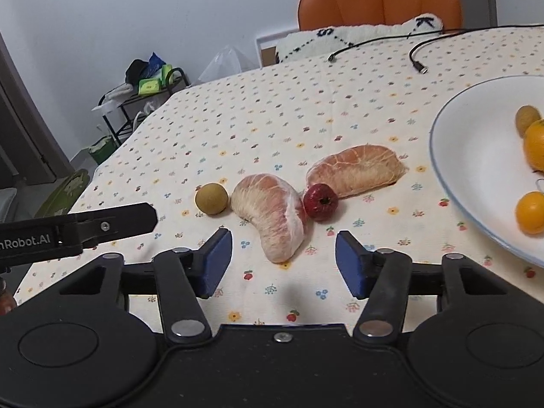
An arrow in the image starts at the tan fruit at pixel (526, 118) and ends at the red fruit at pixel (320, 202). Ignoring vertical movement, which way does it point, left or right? left
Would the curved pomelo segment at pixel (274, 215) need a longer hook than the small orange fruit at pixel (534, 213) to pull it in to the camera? yes
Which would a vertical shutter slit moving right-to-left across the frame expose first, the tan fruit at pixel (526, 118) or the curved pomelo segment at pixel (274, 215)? the tan fruit
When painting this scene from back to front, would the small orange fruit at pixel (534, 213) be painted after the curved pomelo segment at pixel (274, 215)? yes
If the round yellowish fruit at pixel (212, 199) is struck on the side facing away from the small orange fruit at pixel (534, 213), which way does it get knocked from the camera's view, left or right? right
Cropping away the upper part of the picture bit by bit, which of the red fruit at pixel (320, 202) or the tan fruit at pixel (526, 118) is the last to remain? the red fruit
